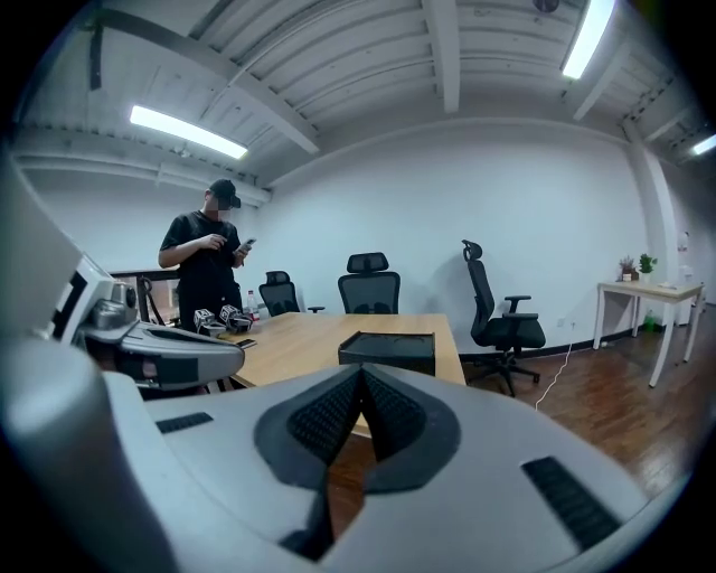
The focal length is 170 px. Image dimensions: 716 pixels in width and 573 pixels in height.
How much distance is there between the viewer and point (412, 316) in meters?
0.946

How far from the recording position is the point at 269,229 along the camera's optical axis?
2.587 meters

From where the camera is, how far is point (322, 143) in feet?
6.213

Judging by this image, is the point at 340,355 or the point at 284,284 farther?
the point at 284,284

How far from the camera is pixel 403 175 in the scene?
1.626 metres

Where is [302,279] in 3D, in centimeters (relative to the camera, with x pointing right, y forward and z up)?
(-80.7, 231.6, 4.6)

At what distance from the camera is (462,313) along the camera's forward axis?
1.510 m

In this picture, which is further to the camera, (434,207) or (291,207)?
(291,207)

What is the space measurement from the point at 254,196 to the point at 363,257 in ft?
7.642

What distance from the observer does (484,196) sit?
1.312 m

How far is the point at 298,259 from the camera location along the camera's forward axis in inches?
91.89

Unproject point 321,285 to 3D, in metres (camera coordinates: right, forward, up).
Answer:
(-0.500, 2.185, -0.046)

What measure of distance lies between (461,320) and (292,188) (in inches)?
112.81

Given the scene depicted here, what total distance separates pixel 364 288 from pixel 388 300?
0.231m

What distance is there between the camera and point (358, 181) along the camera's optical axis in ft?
6.065

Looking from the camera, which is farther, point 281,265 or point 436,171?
point 281,265

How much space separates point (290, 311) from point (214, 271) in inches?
47.35

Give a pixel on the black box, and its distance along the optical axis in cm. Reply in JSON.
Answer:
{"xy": [387, 351], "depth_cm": 39.5}
